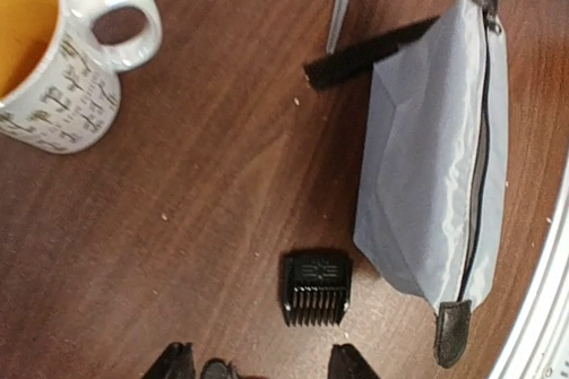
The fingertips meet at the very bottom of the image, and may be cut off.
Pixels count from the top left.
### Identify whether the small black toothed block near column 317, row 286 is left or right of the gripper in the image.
To reach the small black toothed block near column 317, row 286, the hand has to go right.

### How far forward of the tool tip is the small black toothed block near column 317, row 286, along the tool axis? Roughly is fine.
The along-axis distance from the fingertips to the small black toothed block near column 317, row 286 works out to 5 in.

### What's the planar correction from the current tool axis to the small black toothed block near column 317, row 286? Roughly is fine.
To line the gripper up with the small black toothed block near column 317, row 286 in its own frame, it should move 2 in right and 4 in down.

